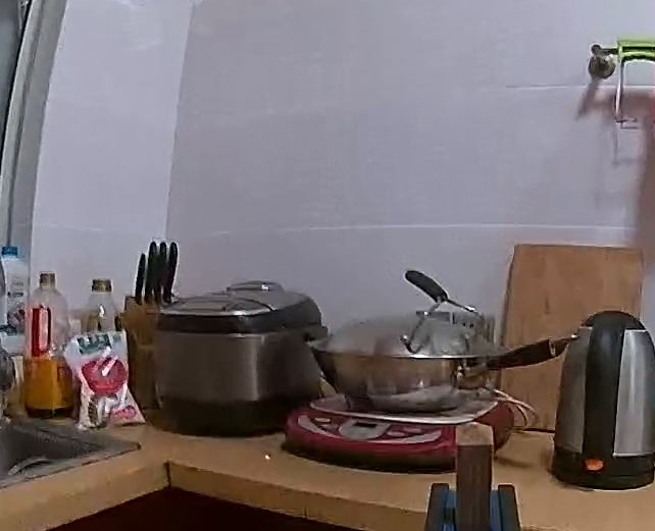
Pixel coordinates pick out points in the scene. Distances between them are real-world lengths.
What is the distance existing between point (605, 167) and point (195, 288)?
105.0cm

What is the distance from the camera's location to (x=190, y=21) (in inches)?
68.64

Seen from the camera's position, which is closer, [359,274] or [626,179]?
[626,179]

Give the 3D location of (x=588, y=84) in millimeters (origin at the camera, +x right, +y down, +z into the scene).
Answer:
(511, -386, 1172)

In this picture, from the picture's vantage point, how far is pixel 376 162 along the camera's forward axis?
1.399 meters

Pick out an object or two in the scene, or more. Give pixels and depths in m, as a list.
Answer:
- kettle (609, 402): 0.726 m

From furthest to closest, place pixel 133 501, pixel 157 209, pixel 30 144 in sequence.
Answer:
1. pixel 157 209
2. pixel 30 144
3. pixel 133 501

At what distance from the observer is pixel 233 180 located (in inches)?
63.28

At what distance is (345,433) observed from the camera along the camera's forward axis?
88.3 centimetres

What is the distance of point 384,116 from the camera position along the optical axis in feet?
4.593

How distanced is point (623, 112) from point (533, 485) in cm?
77.6

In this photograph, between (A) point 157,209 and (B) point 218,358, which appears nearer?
(B) point 218,358

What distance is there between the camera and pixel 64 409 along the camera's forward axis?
1136 mm

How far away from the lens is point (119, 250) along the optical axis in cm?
156.0

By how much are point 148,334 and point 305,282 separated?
0.414m

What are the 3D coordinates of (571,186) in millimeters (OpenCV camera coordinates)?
(476, -167, 1177)

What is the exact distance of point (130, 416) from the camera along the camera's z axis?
3.612 feet

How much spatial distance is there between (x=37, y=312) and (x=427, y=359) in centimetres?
76.0
